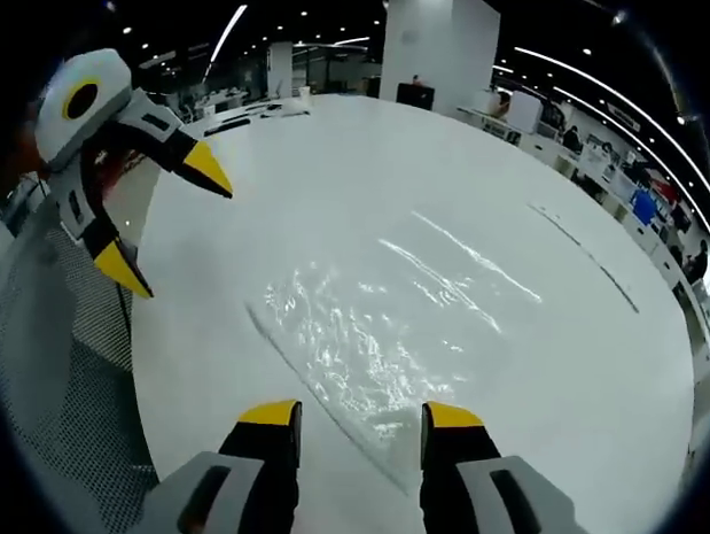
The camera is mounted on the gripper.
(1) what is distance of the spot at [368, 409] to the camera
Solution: 125 mm
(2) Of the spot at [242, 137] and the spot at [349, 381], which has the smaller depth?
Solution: the spot at [349, 381]
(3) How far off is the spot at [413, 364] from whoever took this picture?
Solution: 146 mm
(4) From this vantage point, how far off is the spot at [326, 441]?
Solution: 109 mm
